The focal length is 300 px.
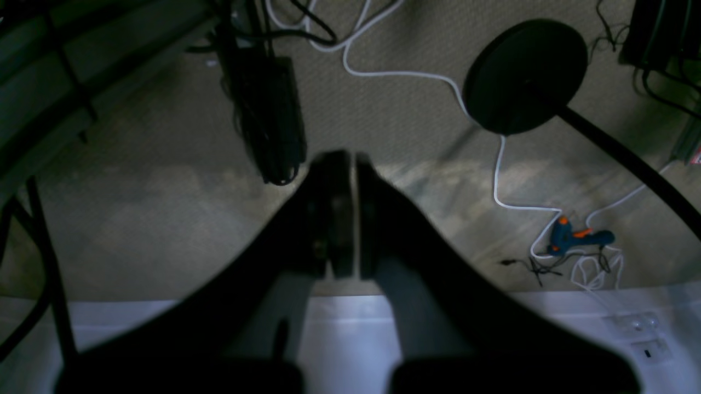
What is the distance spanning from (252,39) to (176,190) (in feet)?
1.460

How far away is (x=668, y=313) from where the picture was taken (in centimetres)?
98.8

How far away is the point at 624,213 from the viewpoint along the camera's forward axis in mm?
781

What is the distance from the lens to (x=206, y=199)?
0.735m

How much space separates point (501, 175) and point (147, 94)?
0.740m

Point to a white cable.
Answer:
[495, 185]

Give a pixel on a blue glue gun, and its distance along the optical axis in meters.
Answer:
(575, 237), 0.816 meters

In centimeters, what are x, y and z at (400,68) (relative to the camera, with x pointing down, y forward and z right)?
(-21.7, 50.2, 8.2)

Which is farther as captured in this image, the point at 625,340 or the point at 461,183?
the point at 625,340

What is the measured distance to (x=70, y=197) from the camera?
0.706 meters

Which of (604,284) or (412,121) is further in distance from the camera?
(604,284)

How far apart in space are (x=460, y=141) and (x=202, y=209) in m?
0.632

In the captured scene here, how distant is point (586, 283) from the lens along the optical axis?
39.53 inches

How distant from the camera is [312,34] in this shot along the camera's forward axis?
1.508 ft

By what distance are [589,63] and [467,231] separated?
1.433 feet

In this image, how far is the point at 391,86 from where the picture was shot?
522mm

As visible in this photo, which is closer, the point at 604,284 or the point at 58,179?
the point at 58,179

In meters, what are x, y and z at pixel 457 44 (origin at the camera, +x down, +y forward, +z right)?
(-0.247, 0.481, 0.171)

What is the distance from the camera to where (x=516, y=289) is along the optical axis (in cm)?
100.1
